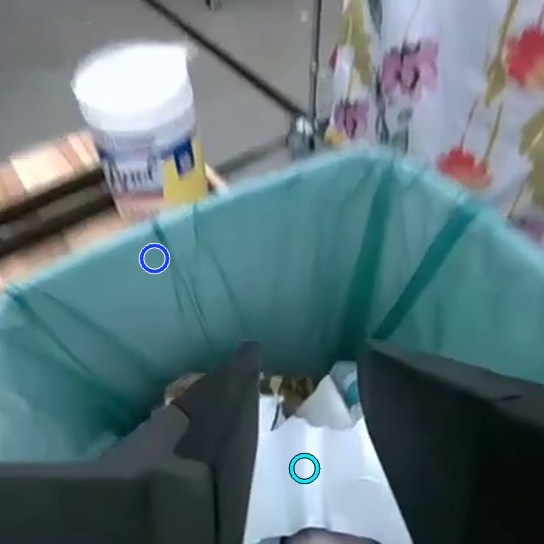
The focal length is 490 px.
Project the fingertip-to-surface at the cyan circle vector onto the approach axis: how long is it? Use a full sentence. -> The forward offset of the surface at the cyan circle from the gripper's fingertips along the tool axis is 9.8 centimeters.
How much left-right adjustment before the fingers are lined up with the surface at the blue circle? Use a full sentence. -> Laterally, the surface at the blue circle lies away from the gripper tips by 6.2 centimeters left.
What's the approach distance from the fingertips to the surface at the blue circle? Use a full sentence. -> The axial distance from the jaws to the surface at the blue circle is 12.6 centimeters.
